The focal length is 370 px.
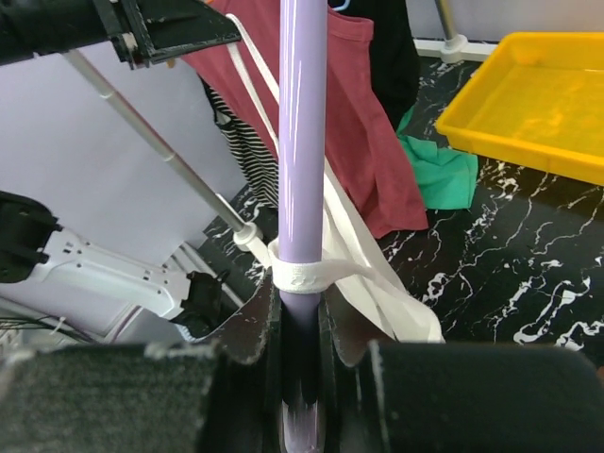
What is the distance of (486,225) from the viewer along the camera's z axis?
0.553m

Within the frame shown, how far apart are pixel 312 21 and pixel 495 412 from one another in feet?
0.291

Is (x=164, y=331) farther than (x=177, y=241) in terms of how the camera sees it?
No

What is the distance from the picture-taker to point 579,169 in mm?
497

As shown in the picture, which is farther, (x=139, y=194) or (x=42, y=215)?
(x=139, y=194)

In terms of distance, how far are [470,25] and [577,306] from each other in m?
0.622

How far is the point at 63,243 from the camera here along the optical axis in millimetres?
465

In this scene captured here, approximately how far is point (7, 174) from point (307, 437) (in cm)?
76.3

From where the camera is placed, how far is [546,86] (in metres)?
0.635

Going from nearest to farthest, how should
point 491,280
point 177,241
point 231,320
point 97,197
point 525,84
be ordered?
point 231,320
point 491,280
point 525,84
point 97,197
point 177,241

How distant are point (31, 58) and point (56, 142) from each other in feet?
1.538

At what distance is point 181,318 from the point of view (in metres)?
0.561

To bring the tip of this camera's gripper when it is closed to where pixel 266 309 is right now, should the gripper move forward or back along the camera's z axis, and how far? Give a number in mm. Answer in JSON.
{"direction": "back", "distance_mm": 49}

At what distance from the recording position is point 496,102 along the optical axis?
0.669 meters

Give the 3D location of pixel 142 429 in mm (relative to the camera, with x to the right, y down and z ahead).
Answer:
(-13, 16, 30)

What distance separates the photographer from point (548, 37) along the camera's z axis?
619 mm

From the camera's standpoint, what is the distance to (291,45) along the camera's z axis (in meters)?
0.089

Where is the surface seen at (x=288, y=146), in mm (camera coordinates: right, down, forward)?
(-4, -21, 92)

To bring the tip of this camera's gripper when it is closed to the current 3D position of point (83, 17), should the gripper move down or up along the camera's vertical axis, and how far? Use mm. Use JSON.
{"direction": "up", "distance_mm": 169}

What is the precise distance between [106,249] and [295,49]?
504 millimetres

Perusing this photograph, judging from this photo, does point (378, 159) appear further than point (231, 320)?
Yes

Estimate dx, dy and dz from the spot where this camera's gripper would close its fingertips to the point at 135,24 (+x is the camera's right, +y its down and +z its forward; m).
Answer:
(-0.120, -0.167, 0.113)

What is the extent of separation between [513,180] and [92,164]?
0.753 meters

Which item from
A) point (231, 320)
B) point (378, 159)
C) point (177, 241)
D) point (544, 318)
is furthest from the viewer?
point (177, 241)

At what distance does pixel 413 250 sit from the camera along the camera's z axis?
58.9 centimetres

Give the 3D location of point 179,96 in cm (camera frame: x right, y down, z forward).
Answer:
(-25.9, -27.5, 75.6)

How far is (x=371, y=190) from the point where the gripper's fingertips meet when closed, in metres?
0.485
